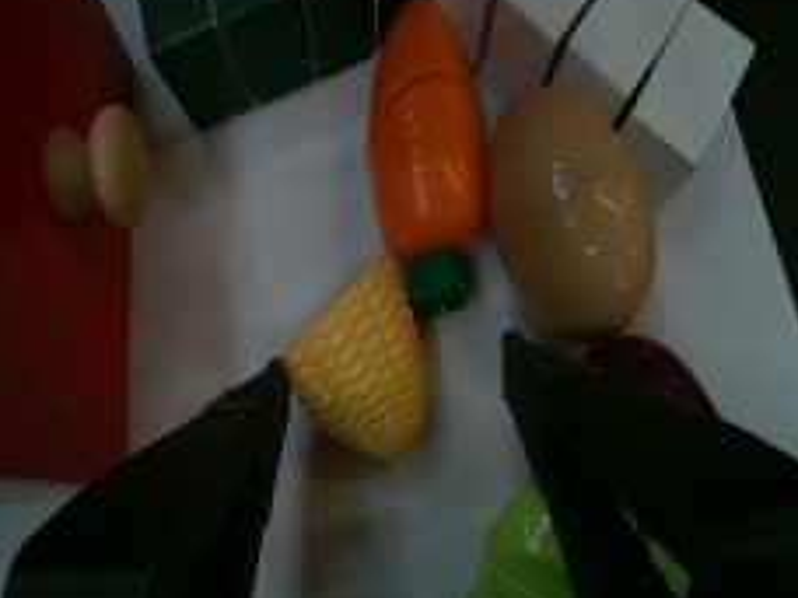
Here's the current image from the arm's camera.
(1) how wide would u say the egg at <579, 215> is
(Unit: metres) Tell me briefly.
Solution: Maybe 0.037 metres.
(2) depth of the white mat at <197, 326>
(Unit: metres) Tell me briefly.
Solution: It's roughly 0.173 metres from the lens.
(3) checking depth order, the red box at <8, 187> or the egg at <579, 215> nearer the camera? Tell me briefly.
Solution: The closer one is the red box.
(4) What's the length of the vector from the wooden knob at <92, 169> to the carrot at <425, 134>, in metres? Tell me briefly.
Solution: The distance is about 0.081 metres.
